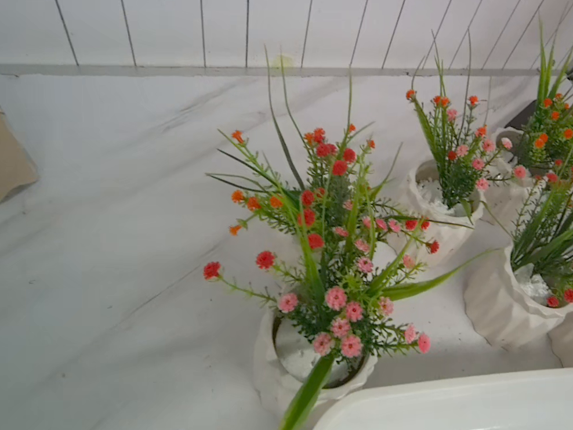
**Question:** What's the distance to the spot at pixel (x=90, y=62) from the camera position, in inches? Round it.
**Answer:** That's 20in.

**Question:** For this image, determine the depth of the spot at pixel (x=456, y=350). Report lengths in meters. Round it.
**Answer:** Approximately 0.36m.

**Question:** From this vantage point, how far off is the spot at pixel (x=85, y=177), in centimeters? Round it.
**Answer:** I'd say 41cm.

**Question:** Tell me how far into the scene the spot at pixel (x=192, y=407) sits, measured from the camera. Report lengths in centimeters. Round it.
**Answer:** Somewhere near 31cm.

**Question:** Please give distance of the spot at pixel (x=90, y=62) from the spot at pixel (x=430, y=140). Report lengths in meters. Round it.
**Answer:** My estimate is 0.40m.

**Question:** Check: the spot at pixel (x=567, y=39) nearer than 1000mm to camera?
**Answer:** yes

